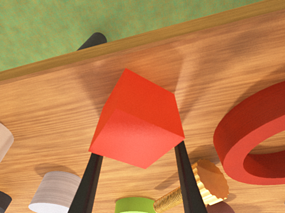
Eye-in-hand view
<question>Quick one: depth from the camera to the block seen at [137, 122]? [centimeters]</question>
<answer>6.9 cm</answer>
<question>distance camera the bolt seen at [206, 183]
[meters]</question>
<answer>0.135 m</answer>
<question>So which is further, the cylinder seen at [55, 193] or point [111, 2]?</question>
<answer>point [111, 2]</answer>
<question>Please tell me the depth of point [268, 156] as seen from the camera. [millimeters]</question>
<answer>148 mm</answer>
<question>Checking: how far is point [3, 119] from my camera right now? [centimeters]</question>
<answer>12.5 cm</answer>
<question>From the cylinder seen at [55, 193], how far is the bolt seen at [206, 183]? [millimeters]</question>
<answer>160 mm</answer>
